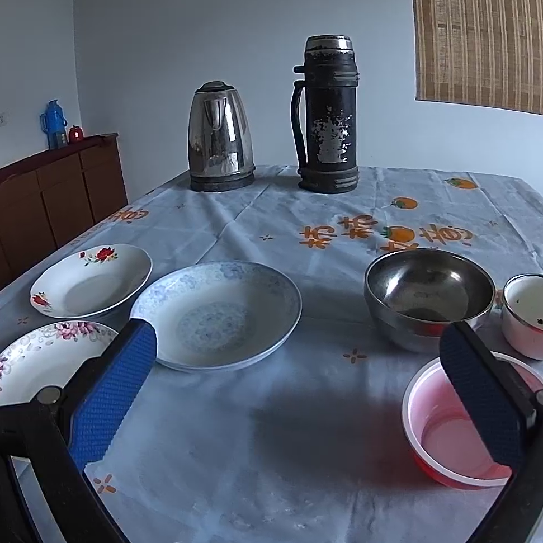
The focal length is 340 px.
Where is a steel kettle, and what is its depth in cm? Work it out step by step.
Position in the image: (220, 147)
Edges: (187, 138), (249, 133)
Size in the image = sqrt((249 - 187)^2 + (138 - 133)^2) = 62 px
True size ≈ 14.7 cm
Distance from the camera = focal length * true size / size in the image = 340 * 14.7 / 62 = 80.6 cm
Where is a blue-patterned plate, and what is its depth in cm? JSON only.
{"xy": [216, 316], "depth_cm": 35.4}
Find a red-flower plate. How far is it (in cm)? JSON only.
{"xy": [92, 281], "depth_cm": 41.5}
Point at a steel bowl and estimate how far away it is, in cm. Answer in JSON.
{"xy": [419, 291], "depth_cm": 33.5}
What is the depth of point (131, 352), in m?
0.089
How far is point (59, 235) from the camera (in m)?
1.892
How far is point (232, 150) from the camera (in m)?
0.767
